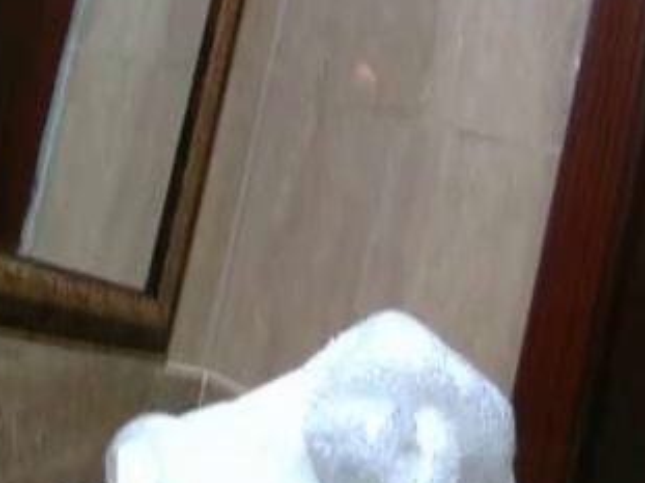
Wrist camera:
1. Which one is deeper in the image, the spot at pixel <160, 102> or the spot at pixel <502, 318>? Reply in plain English.
the spot at pixel <160, 102>
2. Which is closest to the camera between the spot at pixel <61, 164> and the spot at pixel <442, 44>? Reply in plain English.
That's the spot at pixel <442, 44>.
3. Tell me how far it is between the spot at pixel <442, 44> and the spot at pixel <61, 164>. [cm] Reply in plain English.
That's roughly 54.9cm.
